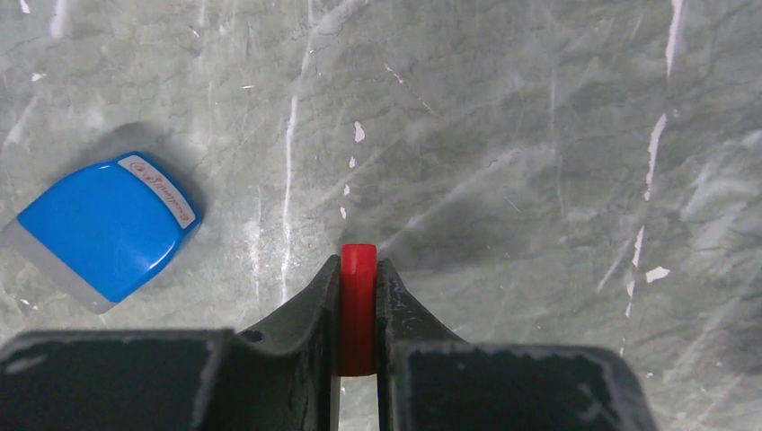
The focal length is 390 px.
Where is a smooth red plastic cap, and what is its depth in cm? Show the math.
Location: (358, 314)
Edges: (357, 375), (358, 244)
Apparent size = sqrt((358 - 357)^2 + (375 - 244)^2) = 131 px
Actual size: about 3.8 cm
Distance from the camera = focal length * actual size / apparent size = 390 * 3.8 / 131 = 11.3 cm
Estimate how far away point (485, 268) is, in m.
0.153
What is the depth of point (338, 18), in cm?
11.9
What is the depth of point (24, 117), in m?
0.134
